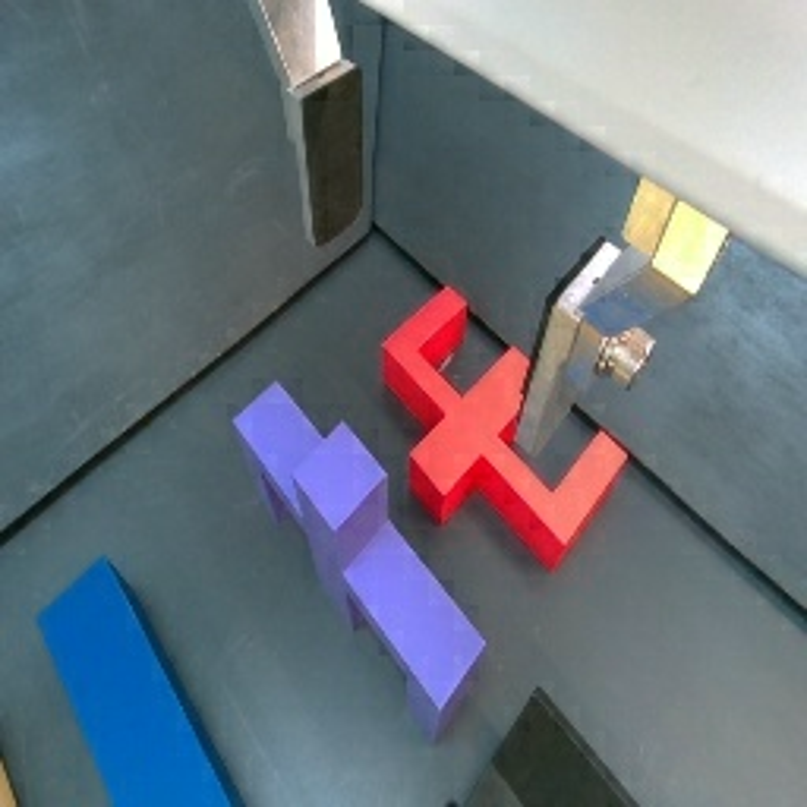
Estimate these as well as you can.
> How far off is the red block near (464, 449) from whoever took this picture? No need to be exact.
It's roughly 30 centimeters from the lens.
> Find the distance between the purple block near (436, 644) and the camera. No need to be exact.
21 centimeters from the camera.
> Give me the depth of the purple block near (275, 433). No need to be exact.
The depth is 26 centimeters.
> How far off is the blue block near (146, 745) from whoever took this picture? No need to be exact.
Close to 22 centimeters.
